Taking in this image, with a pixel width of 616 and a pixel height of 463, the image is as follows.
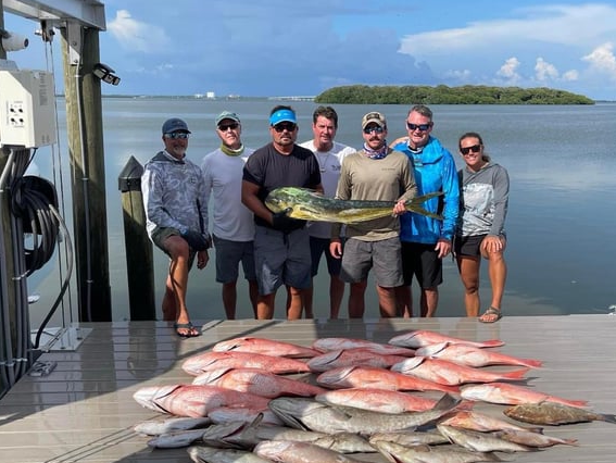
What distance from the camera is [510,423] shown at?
151 inches

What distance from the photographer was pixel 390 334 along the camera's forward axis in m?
5.63

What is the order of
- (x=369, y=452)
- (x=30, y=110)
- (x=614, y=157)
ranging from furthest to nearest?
(x=614, y=157), (x=30, y=110), (x=369, y=452)

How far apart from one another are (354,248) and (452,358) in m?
1.41

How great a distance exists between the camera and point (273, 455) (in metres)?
3.44

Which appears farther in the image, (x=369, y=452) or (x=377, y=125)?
(x=377, y=125)

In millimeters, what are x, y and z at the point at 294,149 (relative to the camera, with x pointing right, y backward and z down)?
(-109, -5867, -691)

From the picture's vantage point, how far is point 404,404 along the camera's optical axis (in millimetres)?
3992

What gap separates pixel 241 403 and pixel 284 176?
226 cm

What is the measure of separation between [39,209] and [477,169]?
143 inches

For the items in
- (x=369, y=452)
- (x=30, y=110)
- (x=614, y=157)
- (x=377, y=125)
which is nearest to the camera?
(x=369, y=452)

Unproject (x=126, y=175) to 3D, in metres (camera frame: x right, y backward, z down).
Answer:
(-1.76, -6.78, -0.54)

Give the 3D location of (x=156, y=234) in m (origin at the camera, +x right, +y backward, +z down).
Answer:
(-1.22, -5.64, 0.02)

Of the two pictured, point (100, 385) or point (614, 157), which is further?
point (614, 157)

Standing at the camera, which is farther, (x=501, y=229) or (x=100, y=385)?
(x=501, y=229)

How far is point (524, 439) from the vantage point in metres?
3.63

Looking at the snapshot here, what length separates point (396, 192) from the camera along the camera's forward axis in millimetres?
5723

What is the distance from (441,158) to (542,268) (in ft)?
26.5

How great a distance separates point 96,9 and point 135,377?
3.47 m

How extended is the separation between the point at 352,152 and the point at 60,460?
144 inches

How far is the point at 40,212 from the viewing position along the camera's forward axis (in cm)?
456

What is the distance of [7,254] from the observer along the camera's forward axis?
4.51 meters

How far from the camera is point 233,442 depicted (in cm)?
352
